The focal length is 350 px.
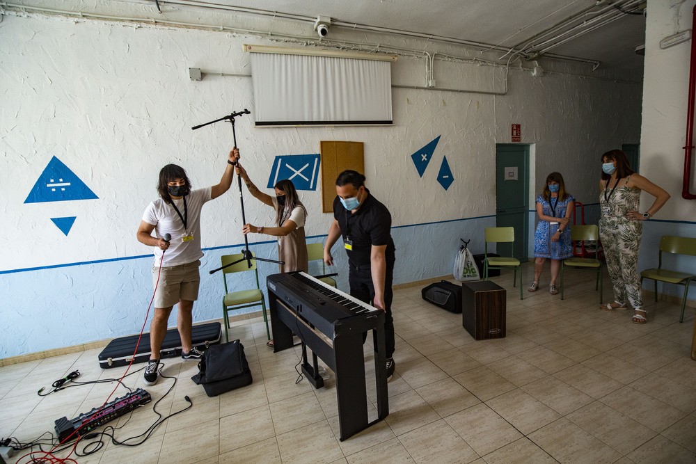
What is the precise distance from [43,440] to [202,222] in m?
2.06

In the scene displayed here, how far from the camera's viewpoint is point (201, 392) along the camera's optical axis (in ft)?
8.27

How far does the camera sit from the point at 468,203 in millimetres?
4984

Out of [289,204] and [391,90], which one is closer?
[289,204]

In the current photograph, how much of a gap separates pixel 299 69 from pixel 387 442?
359 centimetres

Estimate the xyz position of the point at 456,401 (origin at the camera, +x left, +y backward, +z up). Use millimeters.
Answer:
(-708, -2244, -1103)

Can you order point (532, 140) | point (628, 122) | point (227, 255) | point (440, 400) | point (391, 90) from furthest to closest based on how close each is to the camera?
point (628, 122) → point (532, 140) → point (391, 90) → point (227, 255) → point (440, 400)

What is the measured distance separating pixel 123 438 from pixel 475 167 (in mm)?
4822

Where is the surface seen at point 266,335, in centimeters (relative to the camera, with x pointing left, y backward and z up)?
(81, -343, -103)

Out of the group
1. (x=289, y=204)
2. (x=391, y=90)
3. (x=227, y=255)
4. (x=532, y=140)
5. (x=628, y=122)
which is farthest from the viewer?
(x=628, y=122)

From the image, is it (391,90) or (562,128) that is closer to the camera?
(391,90)

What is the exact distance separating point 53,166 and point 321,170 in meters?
2.52

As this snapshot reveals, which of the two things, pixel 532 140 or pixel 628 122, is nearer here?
pixel 532 140

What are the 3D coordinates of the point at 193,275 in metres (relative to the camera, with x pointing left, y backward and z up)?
(1.29, -2.87, -0.36)

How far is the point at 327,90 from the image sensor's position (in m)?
3.97

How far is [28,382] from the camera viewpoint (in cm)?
282

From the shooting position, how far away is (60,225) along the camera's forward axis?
318 centimetres

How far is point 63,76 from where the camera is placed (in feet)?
10.1

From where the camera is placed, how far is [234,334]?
3.51m

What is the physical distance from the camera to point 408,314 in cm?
377

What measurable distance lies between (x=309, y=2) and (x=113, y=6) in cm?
179

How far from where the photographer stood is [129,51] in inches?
127

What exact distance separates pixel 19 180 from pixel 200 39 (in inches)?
81.8
